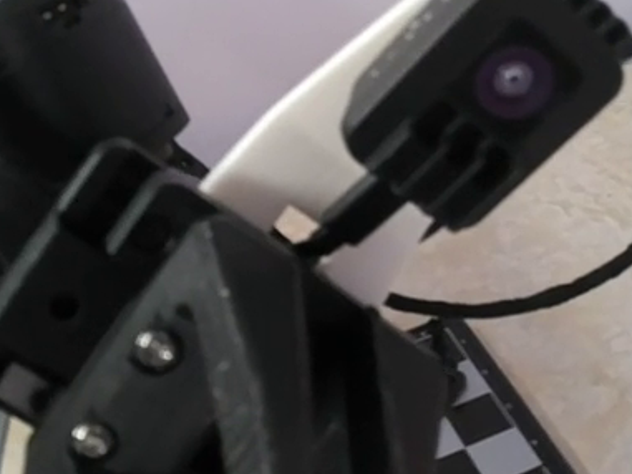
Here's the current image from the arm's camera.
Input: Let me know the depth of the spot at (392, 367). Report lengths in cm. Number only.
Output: 16.2
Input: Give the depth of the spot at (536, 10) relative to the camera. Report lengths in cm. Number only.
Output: 14.7
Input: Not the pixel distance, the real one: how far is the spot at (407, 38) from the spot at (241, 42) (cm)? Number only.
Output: 66.9
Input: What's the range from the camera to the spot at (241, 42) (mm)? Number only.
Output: 806
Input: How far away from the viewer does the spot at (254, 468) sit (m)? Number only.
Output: 0.113
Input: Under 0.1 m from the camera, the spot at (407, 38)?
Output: No
